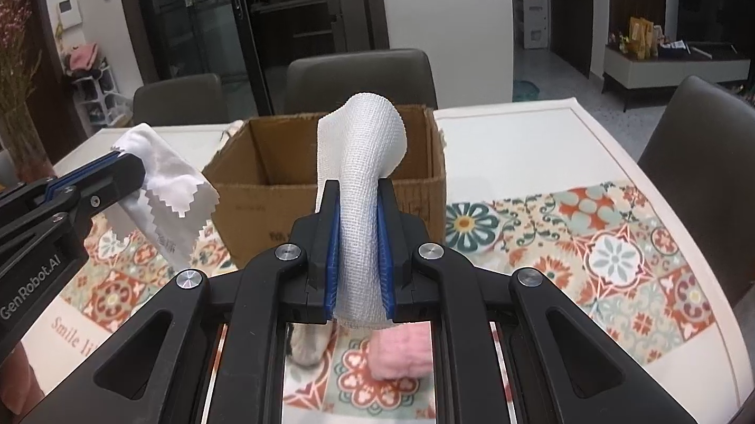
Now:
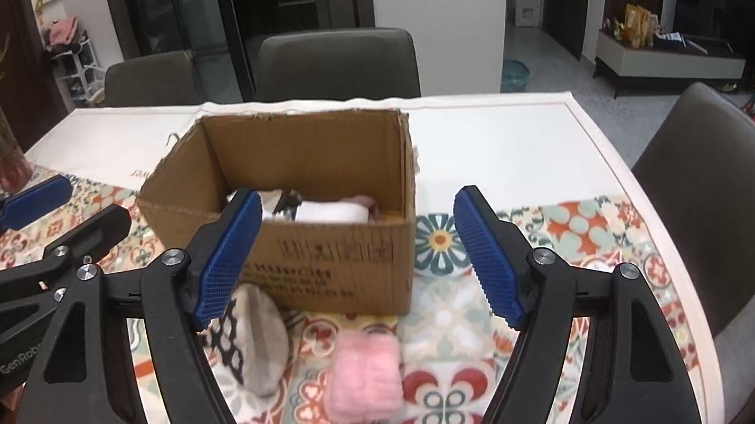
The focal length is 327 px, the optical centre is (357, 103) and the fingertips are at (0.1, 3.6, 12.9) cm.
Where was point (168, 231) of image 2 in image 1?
[227, 208]
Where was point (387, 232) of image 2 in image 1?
[425, 189]
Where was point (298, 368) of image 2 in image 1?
[341, 340]
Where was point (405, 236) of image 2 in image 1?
[439, 193]
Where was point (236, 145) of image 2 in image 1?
[280, 144]
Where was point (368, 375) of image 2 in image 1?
[411, 329]
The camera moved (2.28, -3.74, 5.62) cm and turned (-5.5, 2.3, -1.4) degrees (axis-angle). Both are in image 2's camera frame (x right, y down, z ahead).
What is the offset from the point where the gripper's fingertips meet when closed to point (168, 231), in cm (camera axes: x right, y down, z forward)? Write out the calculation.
Match in image 1: (227, 208)
Lens distortion: too large to triangulate
Depth ≈ 23.0 cm
Right of the camera ≈ -16.2 cm
Down from the camera ≈ 10.9 cm
Offset = (right, down, depth) - fingertips = (-16.2, 10.9, 23.0) - (0.1, 3.6, 12.9) = (-16.3, 7.3, 10.1) cm
Between the fingers? no
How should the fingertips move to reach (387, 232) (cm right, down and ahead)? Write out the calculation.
Match in image 1: (425, 189)
Lens distortion: small
Corrected for the turn = (425, 189) rotated by (5.5, -2.3, 1.4) degrees = (408, 157)
Parallax in y = 157 - 232 = -75 px
Pixels from centre = 157 - 103 = 54 px
Depth = (focal length × move down - pixels from centre × move ahead) / parallax = (327 × (-3.74) - 54 × 5.62) / (-75) = (-1222.98 - 303.48) / (-75) = -1526.46 / (-75) = 20.4 cm
Right of the camera ≈ 2.0 cm
Down from the camera ≈ 8.5 cm
Offset = (right, down, depth) - fingertips = (2.0, 8.5, 20.4) - (0.1, 3.6, 12.9) = (1.9, 4.9, 7.5) cm
Between the fingers? no
